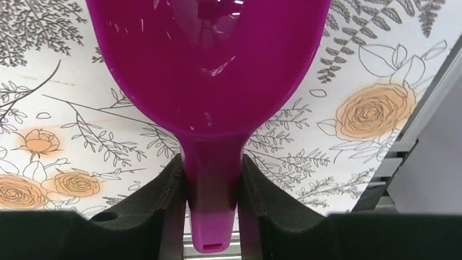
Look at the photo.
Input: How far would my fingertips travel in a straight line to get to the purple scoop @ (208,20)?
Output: 82 mm
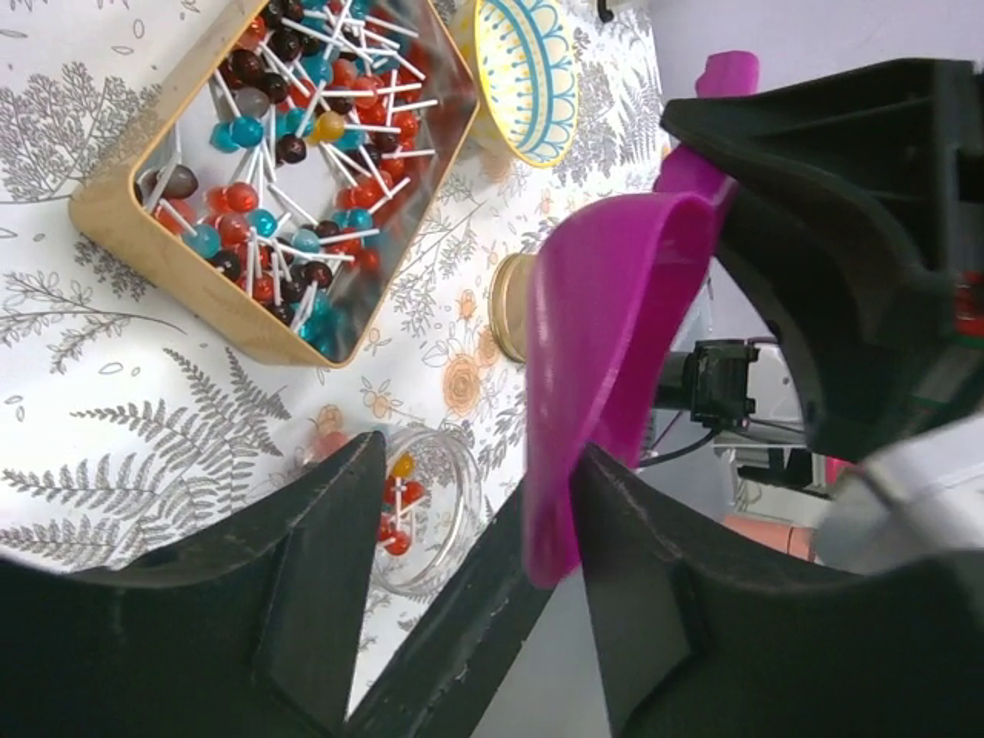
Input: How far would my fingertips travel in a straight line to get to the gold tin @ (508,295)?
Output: 300 mm
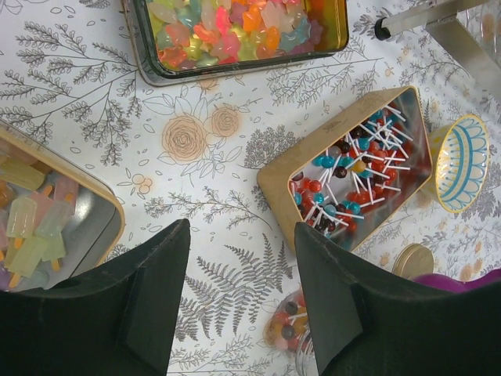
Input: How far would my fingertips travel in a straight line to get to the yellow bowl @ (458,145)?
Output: 406 mm
